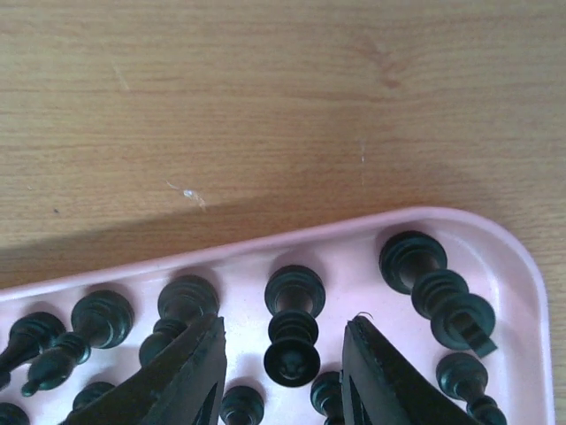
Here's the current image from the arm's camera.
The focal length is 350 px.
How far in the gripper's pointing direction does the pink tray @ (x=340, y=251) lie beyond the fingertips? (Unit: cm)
Approximately 2.1 centimeters

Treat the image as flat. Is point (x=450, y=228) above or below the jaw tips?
Above

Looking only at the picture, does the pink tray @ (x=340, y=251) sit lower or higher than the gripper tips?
Higher

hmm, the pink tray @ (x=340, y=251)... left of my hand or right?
Right

